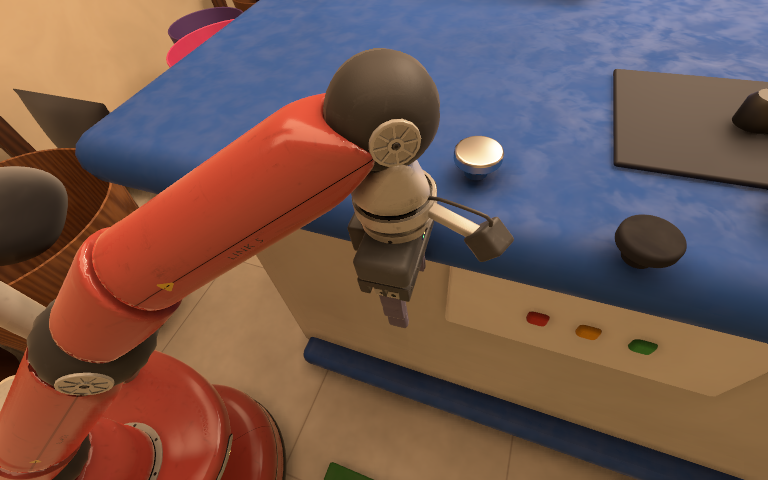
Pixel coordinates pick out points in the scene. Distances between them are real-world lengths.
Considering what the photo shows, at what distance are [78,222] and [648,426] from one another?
1.978m

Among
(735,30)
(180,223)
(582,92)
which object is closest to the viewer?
(180,223)

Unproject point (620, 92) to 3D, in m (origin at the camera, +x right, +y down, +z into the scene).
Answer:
(0.327, -0.204, 0.512)

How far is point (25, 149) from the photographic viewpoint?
1.823 metres

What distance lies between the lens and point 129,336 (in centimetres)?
30.2

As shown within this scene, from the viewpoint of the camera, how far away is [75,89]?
6.944ft

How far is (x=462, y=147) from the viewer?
0.425 m

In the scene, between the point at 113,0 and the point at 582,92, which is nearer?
the point at 582,92

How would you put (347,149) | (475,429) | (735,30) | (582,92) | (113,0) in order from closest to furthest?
(347,149)
(582,92)
(735,30)
(475,429)
(113,0)

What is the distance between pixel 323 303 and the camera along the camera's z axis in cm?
98.1

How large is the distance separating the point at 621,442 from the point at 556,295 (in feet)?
2.329

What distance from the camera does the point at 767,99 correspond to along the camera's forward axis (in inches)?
16.41

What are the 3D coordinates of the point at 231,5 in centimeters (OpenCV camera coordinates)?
(-124.6, -191.5, 302.8)

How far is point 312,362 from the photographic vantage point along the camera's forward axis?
47.65 inches

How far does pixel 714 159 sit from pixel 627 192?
111 mm

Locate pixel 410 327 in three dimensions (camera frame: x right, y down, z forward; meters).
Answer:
(0.065, 0.214, 0.905)

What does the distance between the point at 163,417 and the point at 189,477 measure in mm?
133

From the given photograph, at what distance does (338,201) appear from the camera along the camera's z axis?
0.253 metres

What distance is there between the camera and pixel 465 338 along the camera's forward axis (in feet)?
2.775

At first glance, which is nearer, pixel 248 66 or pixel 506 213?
pixel 506 213

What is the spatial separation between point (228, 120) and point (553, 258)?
1.619ft

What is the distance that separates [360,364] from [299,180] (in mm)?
1032

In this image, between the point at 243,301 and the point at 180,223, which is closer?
the point at 180,223
